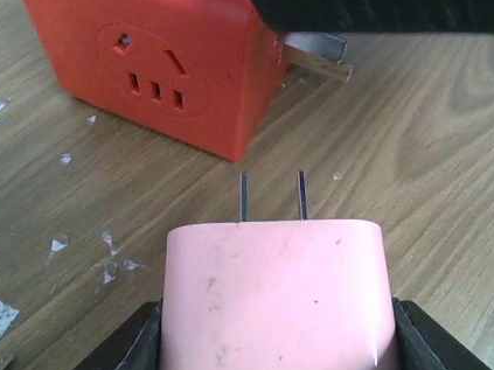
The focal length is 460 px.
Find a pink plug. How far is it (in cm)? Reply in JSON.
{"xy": [279, 349], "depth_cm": 7.6}
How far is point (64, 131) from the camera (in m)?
0.135
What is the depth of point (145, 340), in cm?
7.5
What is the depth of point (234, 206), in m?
0.131
